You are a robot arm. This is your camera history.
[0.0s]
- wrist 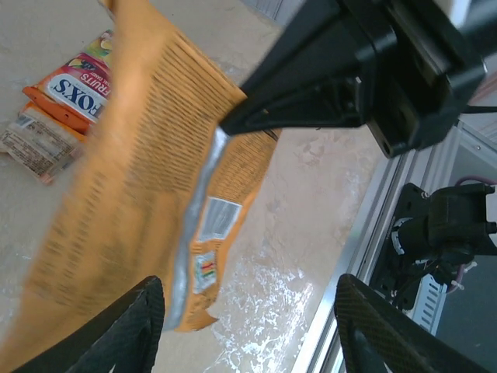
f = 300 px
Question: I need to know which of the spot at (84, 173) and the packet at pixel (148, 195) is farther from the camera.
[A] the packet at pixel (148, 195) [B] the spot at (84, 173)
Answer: A

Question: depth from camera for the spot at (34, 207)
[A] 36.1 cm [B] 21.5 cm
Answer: A

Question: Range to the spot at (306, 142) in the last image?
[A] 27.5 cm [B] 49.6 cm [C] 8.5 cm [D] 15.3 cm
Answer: B

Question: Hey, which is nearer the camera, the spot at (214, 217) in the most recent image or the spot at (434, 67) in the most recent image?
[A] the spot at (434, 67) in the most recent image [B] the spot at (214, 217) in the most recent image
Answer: A

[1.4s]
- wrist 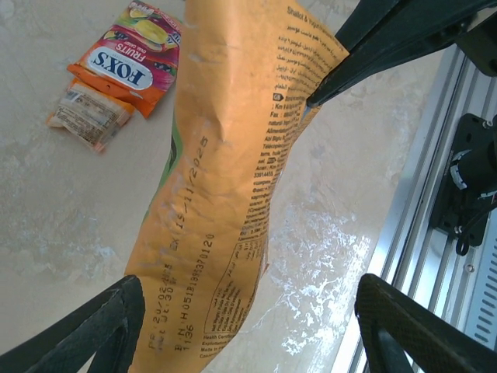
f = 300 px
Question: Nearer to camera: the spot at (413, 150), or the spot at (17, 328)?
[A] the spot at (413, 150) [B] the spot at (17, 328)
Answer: B

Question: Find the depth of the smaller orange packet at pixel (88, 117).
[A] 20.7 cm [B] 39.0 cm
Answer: B

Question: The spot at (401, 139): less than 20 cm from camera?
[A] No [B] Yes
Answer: A

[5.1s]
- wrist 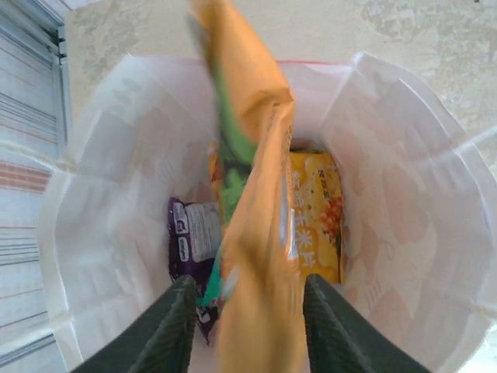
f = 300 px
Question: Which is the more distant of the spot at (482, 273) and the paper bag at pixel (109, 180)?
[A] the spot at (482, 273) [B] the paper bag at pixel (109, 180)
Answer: B

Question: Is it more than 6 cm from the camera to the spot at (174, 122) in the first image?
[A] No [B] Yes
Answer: B

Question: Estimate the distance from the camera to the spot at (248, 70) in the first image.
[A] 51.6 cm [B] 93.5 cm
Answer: A

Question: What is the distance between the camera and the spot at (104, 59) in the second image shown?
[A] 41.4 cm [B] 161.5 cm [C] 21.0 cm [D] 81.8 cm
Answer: A

